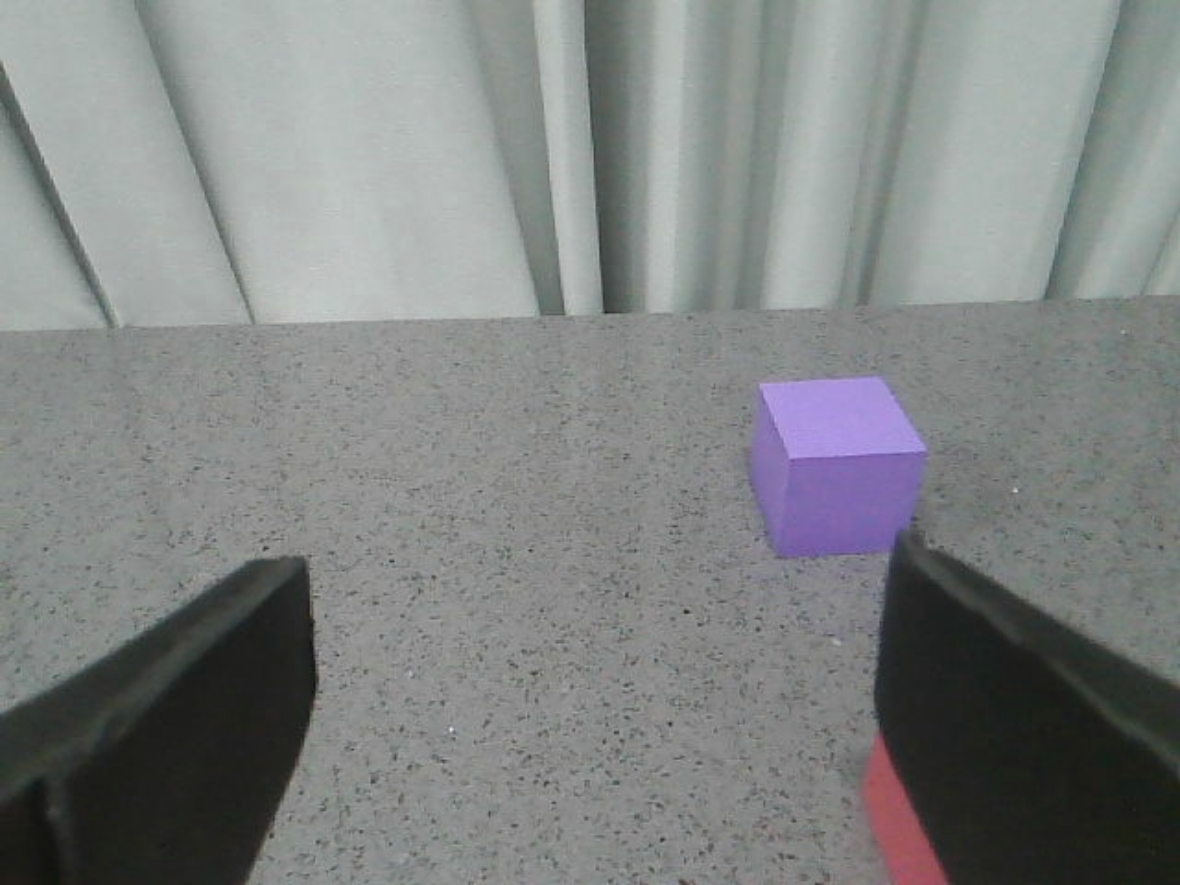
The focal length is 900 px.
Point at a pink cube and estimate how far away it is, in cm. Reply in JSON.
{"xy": [898, 828], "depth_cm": 29.3}
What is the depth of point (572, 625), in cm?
39.4
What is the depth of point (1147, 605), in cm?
39.7
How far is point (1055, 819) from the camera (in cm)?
7.5
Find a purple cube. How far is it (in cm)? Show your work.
Position in the image: (841, 465)
Edge pixels: (835, 380), (842, 553)
Apparent size = sqrt((842 - 835)**2 + (553 - 380)**2) = 173 px
True size ~ 8.2 cm
Depth = focal length * true size / apparent size = 900 * 8.2 / 173 = 42.7 cm
